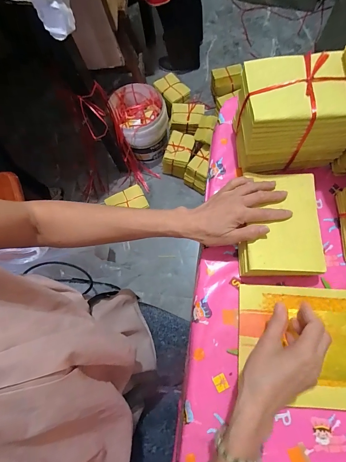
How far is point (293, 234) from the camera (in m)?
0.408
